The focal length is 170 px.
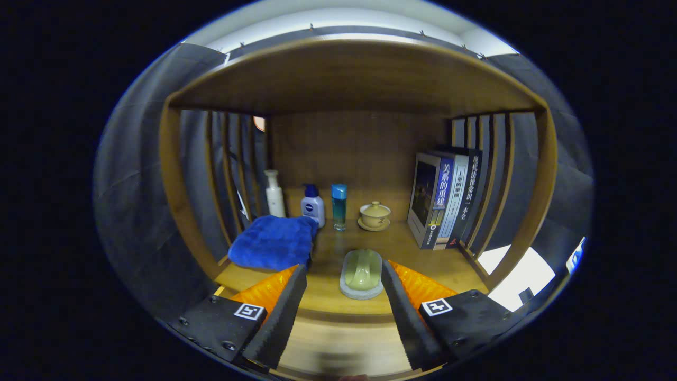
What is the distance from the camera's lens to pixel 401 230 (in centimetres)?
47.9

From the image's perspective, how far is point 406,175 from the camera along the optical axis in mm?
491

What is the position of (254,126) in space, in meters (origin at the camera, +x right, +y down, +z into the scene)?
(-0.238, -0.220, 0.385)

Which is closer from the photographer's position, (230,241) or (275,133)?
(230,241)

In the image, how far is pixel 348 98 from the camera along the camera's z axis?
0.316m

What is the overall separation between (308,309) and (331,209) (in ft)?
1.207

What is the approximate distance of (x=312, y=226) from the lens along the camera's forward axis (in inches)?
15.74

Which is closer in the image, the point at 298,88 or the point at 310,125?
the point at 298,88

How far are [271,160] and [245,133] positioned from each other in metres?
0.147

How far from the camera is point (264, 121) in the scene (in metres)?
0.429

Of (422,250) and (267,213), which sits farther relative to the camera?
(267,213)

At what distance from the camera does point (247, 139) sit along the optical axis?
369mm

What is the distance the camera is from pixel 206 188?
805 mm

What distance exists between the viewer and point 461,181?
299mm

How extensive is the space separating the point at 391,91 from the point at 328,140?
26.1 centimetres

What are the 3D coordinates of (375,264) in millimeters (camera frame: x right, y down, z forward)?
(59, 140, 288)

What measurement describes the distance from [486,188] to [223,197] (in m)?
0.553

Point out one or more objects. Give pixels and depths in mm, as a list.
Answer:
- pale grey dish (360,294): 241 mm
- desk (423,253): 362 mm
- folded blue towel (274,242): 325 mm
- saucer (374,229): 466 mm
- green soap (363,269): 261 mm
